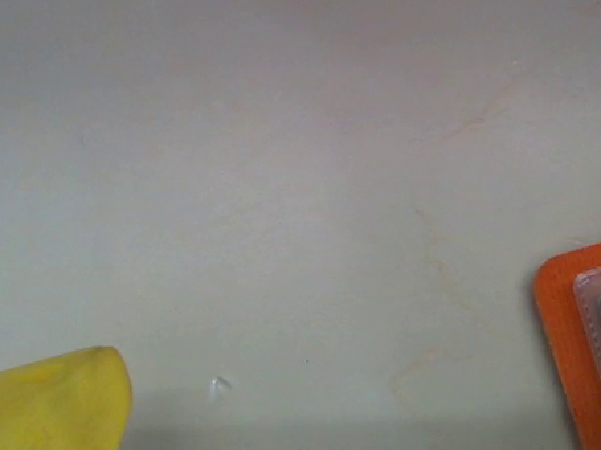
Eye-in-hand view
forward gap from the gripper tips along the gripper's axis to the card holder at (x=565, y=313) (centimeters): 2
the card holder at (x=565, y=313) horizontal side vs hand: right
